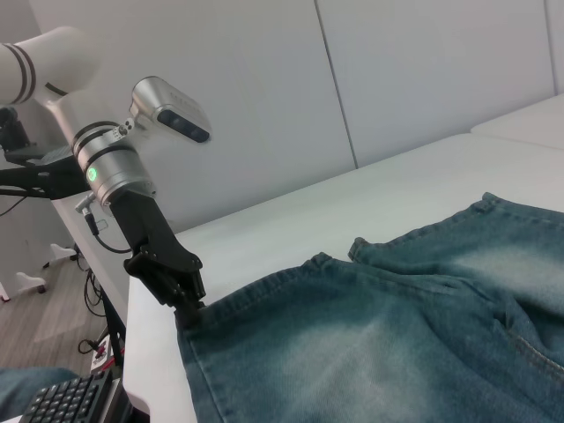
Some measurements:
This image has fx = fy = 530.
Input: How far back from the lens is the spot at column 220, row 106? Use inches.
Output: Estimated at 33.0 inches.
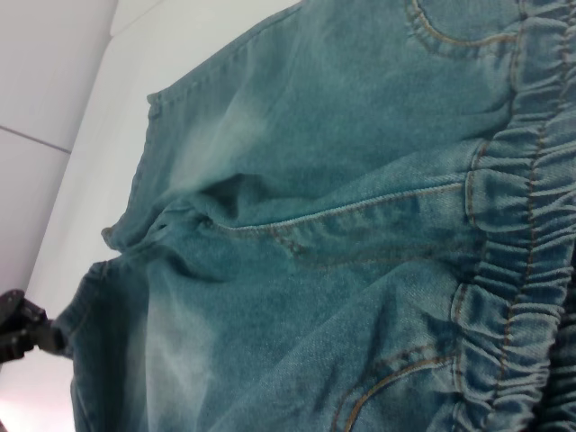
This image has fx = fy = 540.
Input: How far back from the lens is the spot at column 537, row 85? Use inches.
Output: Estimated at 9.0 inches.
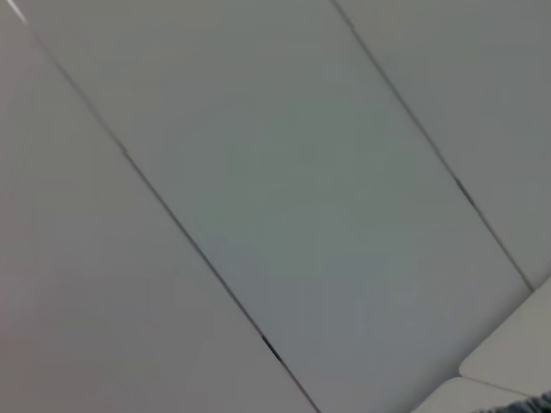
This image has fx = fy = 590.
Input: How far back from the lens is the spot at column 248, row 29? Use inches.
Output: Estimated at 31.8 inches.
